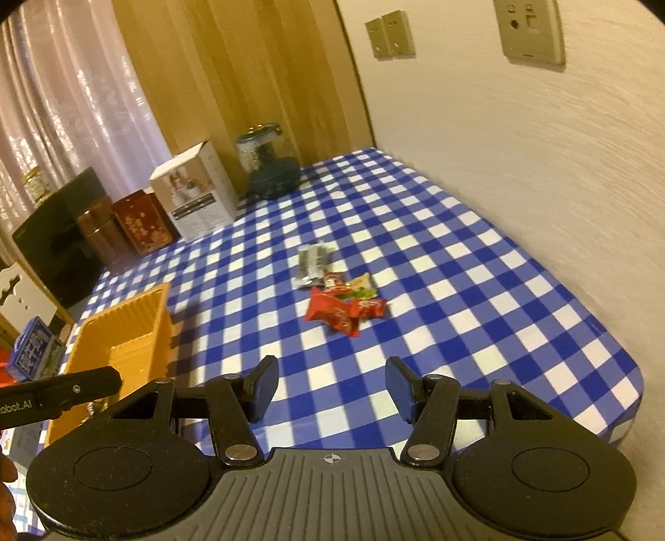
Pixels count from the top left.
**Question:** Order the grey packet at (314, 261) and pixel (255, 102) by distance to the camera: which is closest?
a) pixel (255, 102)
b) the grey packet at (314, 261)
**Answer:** b

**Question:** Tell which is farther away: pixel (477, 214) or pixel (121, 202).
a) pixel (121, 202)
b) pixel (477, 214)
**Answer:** a

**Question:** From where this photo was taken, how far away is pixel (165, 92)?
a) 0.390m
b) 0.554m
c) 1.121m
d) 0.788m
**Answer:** b

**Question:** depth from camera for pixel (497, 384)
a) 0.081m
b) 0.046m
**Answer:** a

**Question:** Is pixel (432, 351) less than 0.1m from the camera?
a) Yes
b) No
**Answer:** b

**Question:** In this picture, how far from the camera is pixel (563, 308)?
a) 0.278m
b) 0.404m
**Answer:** a

